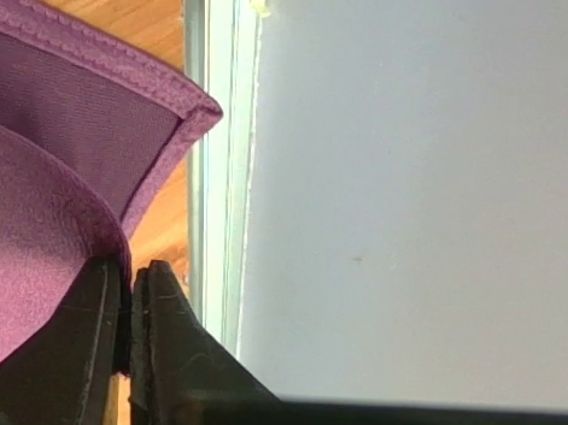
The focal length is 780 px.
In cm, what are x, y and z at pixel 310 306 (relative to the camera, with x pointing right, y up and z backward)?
(0.9, -3.8, -33.1)

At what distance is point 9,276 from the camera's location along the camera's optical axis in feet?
0.521

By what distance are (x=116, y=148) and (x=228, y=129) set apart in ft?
0.387

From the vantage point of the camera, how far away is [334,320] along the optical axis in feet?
1.068

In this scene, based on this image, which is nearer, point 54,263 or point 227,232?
point 54,263

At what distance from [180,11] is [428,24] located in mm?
86

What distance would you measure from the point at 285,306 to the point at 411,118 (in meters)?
0.130

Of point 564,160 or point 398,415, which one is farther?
point 564,160

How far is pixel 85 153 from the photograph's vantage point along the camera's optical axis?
159 mm

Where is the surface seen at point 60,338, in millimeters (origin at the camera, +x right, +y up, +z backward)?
(-28, -16, -96)

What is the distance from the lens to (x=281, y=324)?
0.358 m

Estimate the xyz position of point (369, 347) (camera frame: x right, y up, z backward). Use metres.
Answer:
(0.031, -0.052, -0.316)

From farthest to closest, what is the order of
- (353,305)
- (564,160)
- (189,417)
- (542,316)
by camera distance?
1. (353,305)
2. (542,316)
3. (564,160)
4. (189,417)

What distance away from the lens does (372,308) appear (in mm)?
302

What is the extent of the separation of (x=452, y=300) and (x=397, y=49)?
85mm

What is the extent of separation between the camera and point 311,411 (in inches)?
1.40

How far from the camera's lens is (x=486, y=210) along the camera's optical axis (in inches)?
9.43

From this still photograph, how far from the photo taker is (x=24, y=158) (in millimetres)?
144

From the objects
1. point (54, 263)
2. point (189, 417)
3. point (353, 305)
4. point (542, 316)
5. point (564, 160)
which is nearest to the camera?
point (189, 417)

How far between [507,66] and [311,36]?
6.5 centimetres

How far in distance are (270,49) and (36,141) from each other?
0.445 ft

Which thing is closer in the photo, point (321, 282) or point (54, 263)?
point (54, 263)

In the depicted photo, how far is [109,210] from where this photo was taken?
0.564ft
